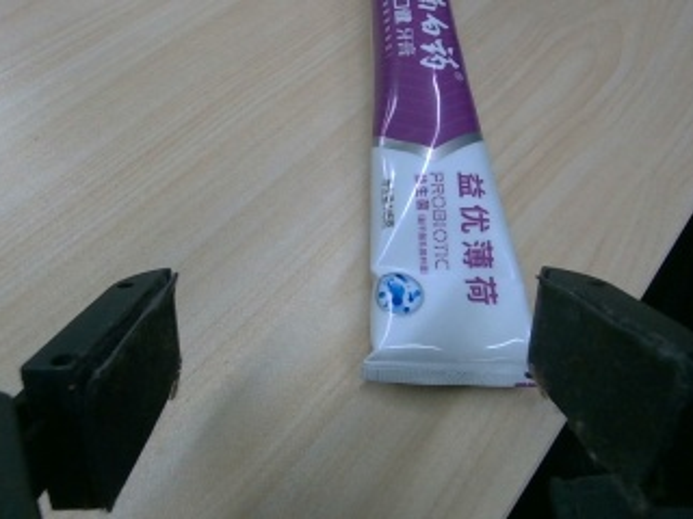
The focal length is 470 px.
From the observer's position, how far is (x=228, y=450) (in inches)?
4.52

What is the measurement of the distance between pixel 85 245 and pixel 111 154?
3.6 cm

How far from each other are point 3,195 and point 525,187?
17.2 cm

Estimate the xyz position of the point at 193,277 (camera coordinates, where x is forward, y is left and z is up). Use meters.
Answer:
(0.136, 0.045, -0.005)

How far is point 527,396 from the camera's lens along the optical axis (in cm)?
12.8

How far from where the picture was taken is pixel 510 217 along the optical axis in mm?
154

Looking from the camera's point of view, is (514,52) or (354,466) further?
(514,52)

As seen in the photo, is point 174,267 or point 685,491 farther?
point 174,267

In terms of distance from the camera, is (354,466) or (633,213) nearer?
(354,466)

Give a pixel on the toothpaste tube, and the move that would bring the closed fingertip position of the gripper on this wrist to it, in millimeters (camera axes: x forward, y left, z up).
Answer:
(440, 217), offset (23, -24, 20)

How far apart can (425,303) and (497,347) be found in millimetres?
21

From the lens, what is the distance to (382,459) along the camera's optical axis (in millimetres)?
117

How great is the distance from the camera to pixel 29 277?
0.434ft

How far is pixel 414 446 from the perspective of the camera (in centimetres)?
11.9

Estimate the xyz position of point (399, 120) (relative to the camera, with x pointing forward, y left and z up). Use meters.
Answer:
(0.148, -0.016, 0.044)

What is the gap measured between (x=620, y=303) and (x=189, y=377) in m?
0.100

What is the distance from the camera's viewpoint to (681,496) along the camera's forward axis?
0.215ft

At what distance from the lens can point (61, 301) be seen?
13.0 centimetres
